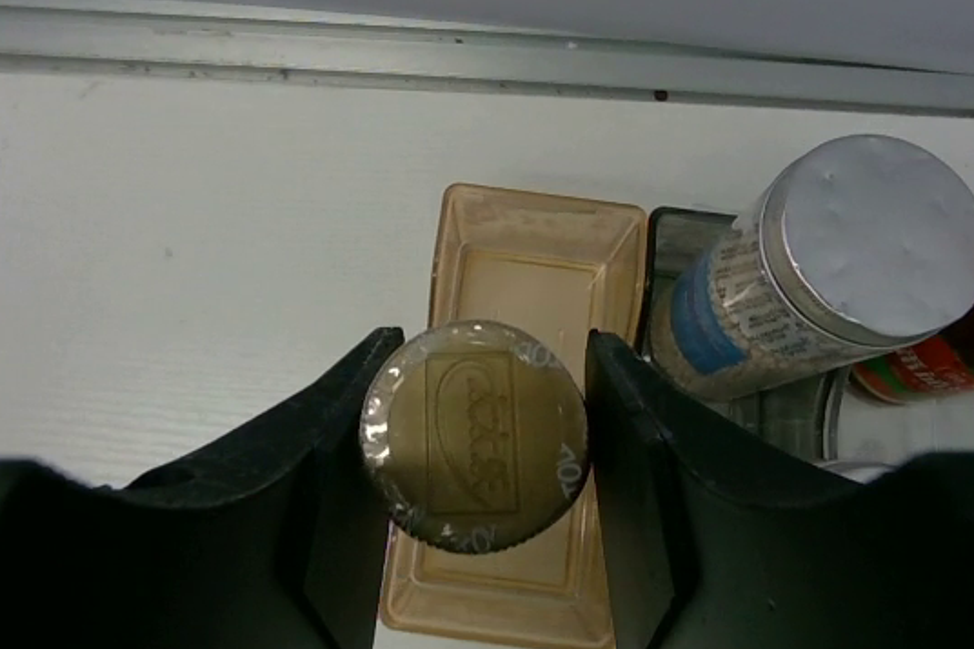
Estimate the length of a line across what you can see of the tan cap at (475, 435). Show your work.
Actual size ≈ 2.9 cm
Endpoints: (422, 333), (529, 538)
Size in the image = sqrt((529 - 422)^2 + (538 - 333)^2) = 231 px
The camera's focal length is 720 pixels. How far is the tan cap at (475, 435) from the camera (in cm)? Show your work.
Depth = focal length * actual size / size in the image = 720 * 2.9 / 231 = 9.0 cm
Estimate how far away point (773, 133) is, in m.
0.361
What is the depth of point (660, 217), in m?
0.279
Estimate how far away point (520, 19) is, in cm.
37.9
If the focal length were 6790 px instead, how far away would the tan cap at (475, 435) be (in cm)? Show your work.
Depth = focal length * actual size / size in the image = 6790 * 2.9 / 231 = 85.2 cm
